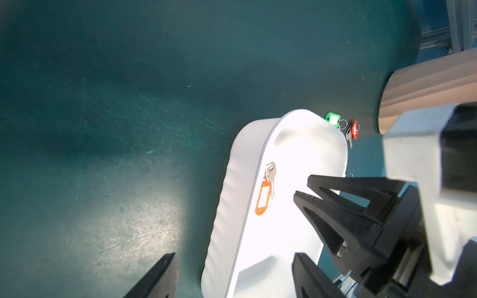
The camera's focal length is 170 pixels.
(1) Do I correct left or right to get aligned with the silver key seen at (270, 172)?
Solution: Right
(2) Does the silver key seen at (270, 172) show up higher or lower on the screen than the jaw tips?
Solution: Higher
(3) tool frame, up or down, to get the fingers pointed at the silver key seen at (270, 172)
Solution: Down
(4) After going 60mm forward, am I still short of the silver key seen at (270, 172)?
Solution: Yes
